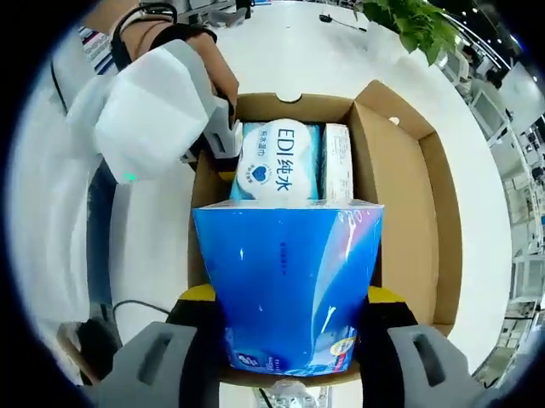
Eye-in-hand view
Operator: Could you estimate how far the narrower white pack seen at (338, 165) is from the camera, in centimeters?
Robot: Its depth is about 17.5 centimeters.
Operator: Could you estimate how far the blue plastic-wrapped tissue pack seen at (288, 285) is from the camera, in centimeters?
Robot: Its depth is about 7.4 centimeters.
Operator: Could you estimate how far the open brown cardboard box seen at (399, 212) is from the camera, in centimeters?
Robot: Its depth is about 14.9 centimeters.
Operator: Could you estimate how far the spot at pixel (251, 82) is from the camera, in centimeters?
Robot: Its depth is about 29.4 centimeters.
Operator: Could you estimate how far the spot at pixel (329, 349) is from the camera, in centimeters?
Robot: Its depth is about 7.1 centimeters.
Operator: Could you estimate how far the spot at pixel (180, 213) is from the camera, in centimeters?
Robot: Its depth is about 22.2 centimeters.
